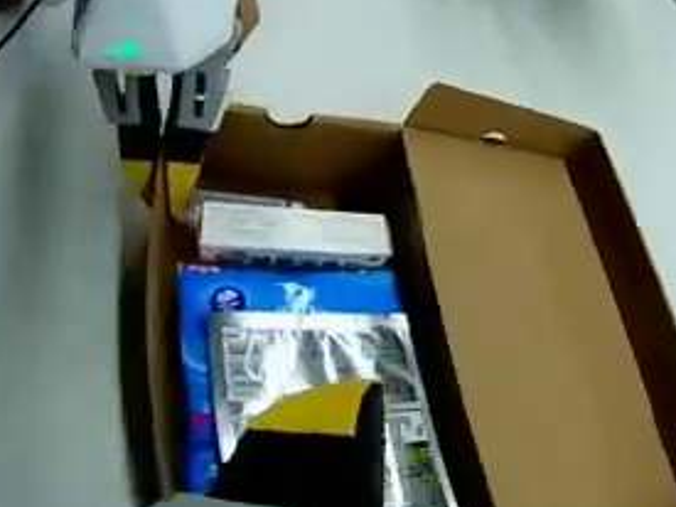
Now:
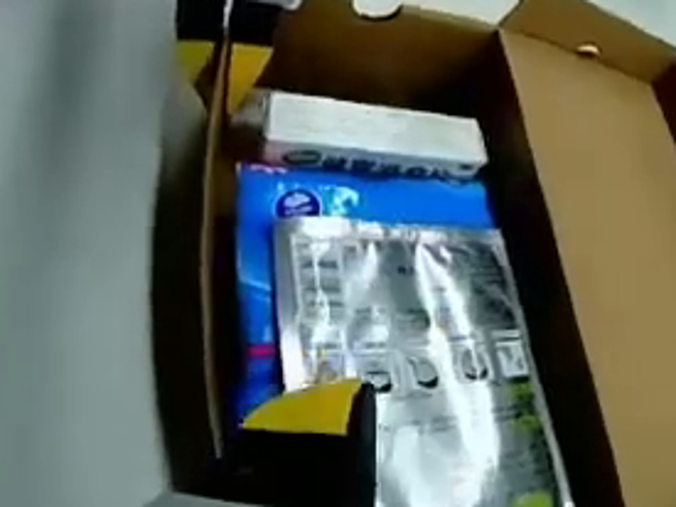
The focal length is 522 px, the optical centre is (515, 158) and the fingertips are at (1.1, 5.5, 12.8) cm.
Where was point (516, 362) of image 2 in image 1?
[415, 429]
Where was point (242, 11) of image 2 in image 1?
[172, 134]
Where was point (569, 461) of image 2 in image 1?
out of view
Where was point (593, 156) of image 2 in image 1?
[491, 241]
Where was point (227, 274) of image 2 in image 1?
[176, 355]
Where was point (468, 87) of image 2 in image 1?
[383, 177]
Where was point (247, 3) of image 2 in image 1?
[175, 128]
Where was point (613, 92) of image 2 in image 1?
[520, 172]
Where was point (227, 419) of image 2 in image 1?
[178, 481]
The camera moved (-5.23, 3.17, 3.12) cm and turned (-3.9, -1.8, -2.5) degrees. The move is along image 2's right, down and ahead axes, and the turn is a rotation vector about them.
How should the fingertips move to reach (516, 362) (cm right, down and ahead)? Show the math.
Same point in image 1: (415, 429)
Lens distortion: too large to triangulate
Depth by eye ≈ 23.1 cm
Right of the camera ≈ 0.1 cm
Down from the camera ≈ 9.5 cm
From the fingertips = (right, down, depth) - fingertips = (0.1, 9.5, 23.1) - (1.1, 5.5, 12.8) = (-1.0, 4.0, 10.3) cm
If I closed now, would that point be between the fingertips? no
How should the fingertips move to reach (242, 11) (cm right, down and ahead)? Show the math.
Same point in image 1: (172, 134)
Lens distortion: too large to triangulate
Depth by eye ≈ 20.9 cm
Right of the camera ≈ -12.6 cm
Down from the camera ≈ -6.8 cm
From the fingertips = (right, down, depth) - fingertips = (-12.6, -6.8, 20.9) - (1.1, 5.5, 12.8) = (-13.7, -12.3, 8.1) cm
If I closed now, would that point be between the fingertips? no
